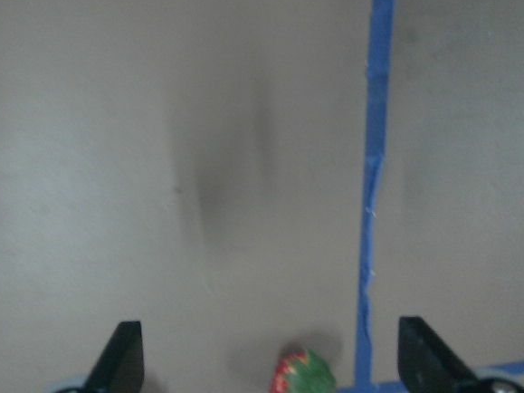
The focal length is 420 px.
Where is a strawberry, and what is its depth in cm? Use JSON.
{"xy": [301, 372], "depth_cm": 22.1}
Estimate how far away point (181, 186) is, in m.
0.203
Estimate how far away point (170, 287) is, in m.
0.217
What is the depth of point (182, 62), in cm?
18.7
